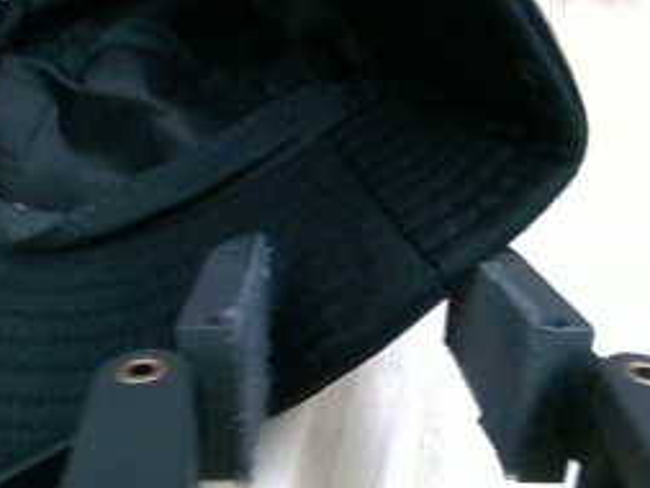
What is the depth value of the black hat near (88, 104), in millimeters? Tell me briefly.
Roughly 188 millimetres.

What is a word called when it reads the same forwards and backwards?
It is called a palindrome.

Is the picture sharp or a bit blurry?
A bit blurry

Which is farther from the spot the photo was taken from, the surface at (29, 175) or the surface at (24, 399)? Answer in a sentence.
The surface at (29, 175), it's more distant.

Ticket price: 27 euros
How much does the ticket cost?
27 euros

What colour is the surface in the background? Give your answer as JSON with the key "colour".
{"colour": "white"}

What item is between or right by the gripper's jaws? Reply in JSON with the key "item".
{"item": "hat"}

